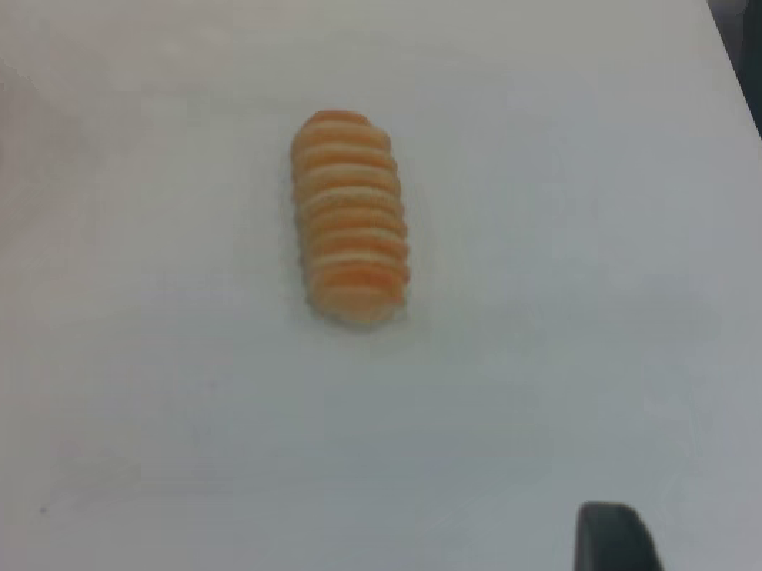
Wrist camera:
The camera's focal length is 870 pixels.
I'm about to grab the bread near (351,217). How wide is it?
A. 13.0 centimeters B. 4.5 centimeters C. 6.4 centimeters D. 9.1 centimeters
C
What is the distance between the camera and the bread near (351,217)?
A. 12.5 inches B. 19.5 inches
B
